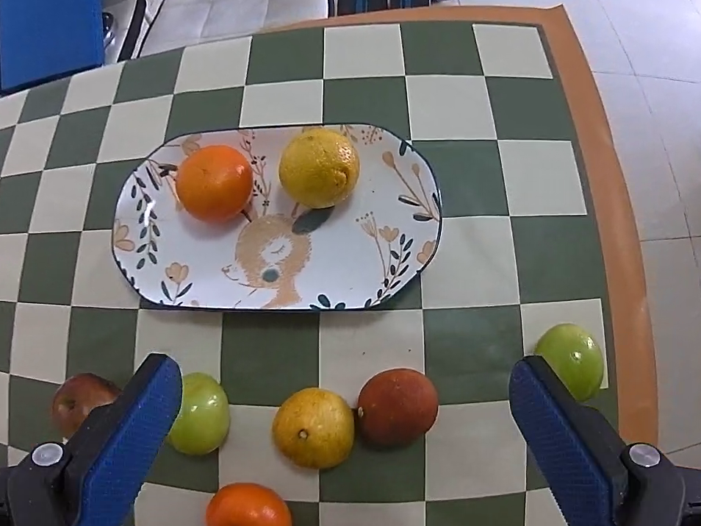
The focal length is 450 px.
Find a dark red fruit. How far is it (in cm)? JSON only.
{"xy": [397, 406], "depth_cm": 27.1}
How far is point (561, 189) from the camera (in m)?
0.36
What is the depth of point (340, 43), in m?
0.43
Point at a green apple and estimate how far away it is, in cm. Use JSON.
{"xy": [200, 413], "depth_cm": 28.4}
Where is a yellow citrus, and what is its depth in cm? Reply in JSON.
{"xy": [312, 428], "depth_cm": 26.7}
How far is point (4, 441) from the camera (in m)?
0.32
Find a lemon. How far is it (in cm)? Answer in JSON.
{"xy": [320, 167], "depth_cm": 31.6}
